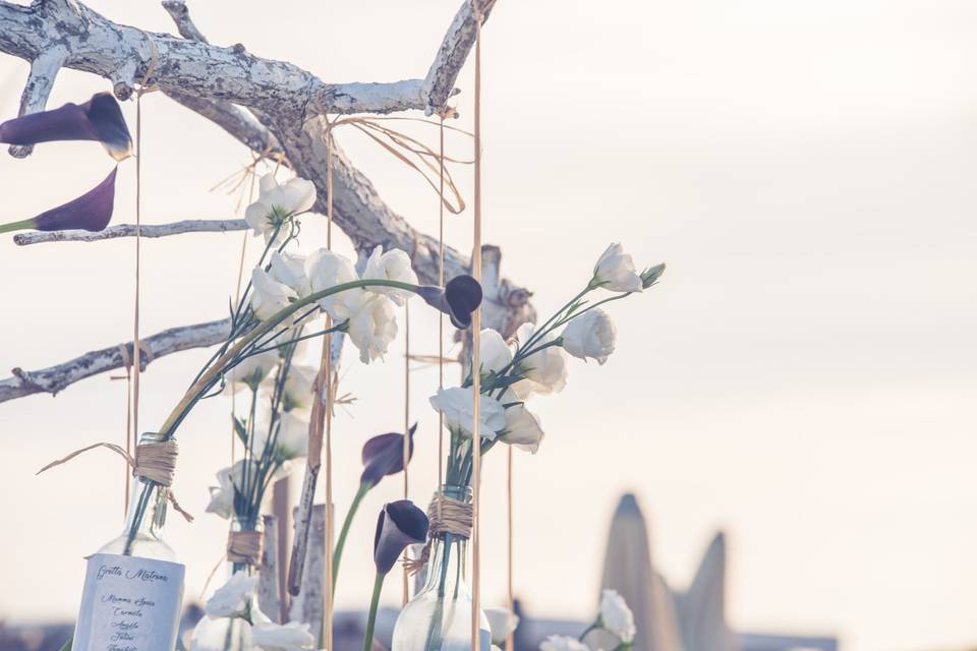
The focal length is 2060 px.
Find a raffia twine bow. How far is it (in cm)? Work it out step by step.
Location: (141, 465)
Opposite edges: (52, 461), (174, 471)
Apparent size = √((174 − 52)² + (471 − 461)²) = 122 px
Physical size ≈ 9.6 cm
Distance from the camera = focal length × physical size / apparent size = 2060 × 9.6 / 122 = 162.1 cm
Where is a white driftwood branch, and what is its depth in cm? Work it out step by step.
Location: (131, 230)
Opposite edges: (13, 240), (245, 224)
Apparent size = √((245 − 13)² + (240 − 224)²) = 233 px
Physical size ≈ 22.0 cm
Distance from the camera = focal length × physical size / apparent size = 2060 × 22.0 / 233 = 194.5 cm
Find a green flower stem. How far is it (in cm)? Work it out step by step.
Location: (255, 335)
Opposite edges: (160, 428), (410, 284)
Apparent size = √((410 − 160)² + (428 − 284)²) = 289 px
Physical size ≈ 23.1 cm
Distance from the camera = focal length × physical size / apparent size = 2060 × 23.1 / 289 = 164.7 cm
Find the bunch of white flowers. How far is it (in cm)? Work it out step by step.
Location: (540, 358)
Opposite edges: (449, 464), (663, 264)
Apparent size = √((663 − 449)² + (464 − 264)²) = 293 px
Physical size ≈ 23.8 cm
Distance from the camera = focal length × physical size / apparent size = 2060 × 23.8 / 293 = 167.3 cm
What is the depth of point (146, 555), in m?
1.59
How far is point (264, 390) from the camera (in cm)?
199.4
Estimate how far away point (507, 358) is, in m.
1.70
